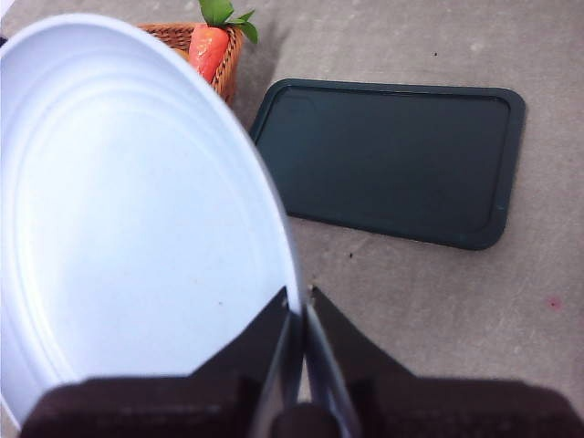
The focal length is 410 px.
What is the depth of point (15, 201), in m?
0.214
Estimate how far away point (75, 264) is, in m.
0.212
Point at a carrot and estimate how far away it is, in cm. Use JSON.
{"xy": [210, 38], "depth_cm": 44.4}
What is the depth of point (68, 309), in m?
0.218
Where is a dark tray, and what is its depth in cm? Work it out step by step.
Pixel: (412, 161)
Opposite edges: (250, 129), (512, 173)
Apparent size = √((512 - 250)² + (173 - 129)²) = 266 px
Physical size ≈ 26.9 cm
Depth = focal length × physical size / apparent size = 410 × 26.9 / 266 = 41.5 cm
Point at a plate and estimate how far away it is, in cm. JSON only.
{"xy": [147, 245], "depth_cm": 19.2}
